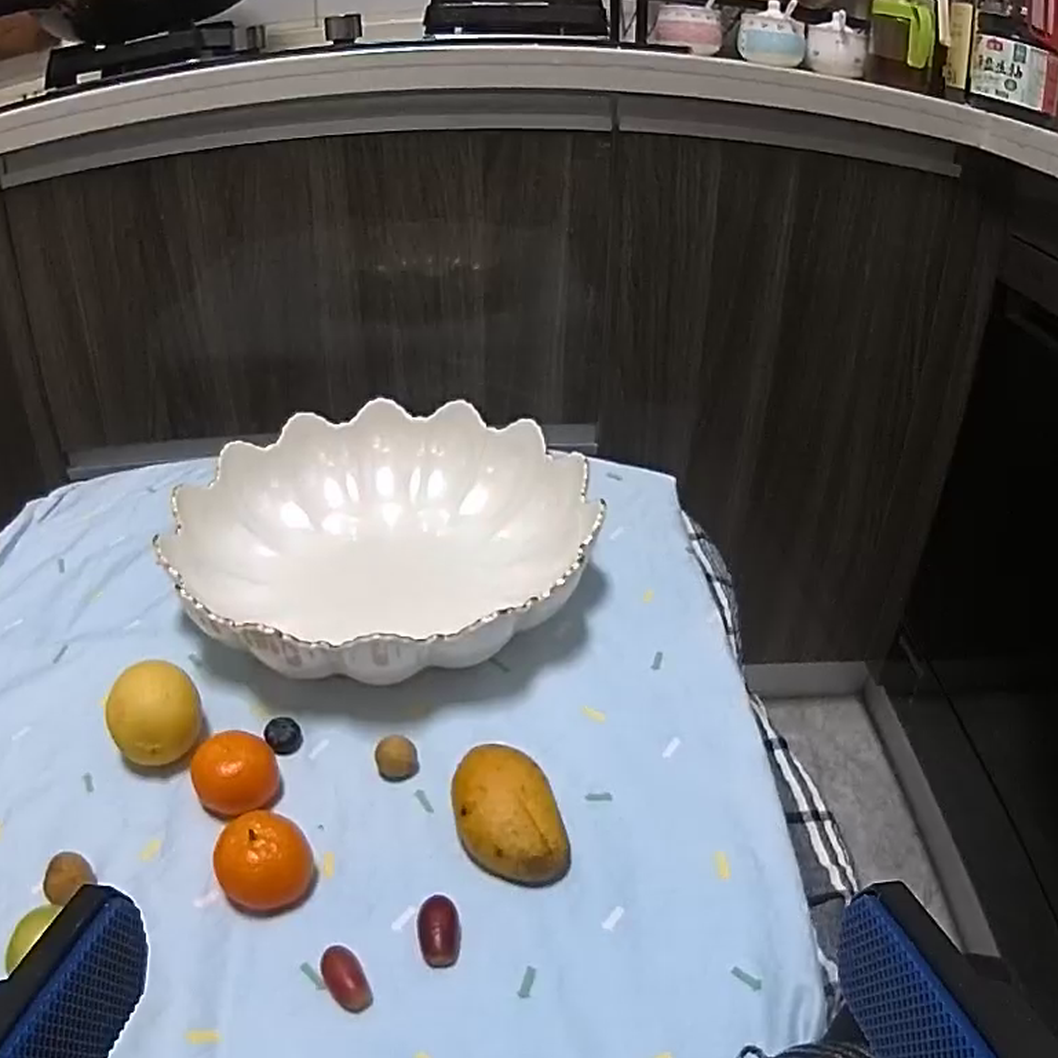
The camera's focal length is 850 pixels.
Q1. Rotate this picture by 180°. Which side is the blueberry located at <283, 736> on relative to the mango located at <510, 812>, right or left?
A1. right

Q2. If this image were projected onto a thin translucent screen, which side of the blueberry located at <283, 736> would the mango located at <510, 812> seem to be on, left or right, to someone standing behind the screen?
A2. left

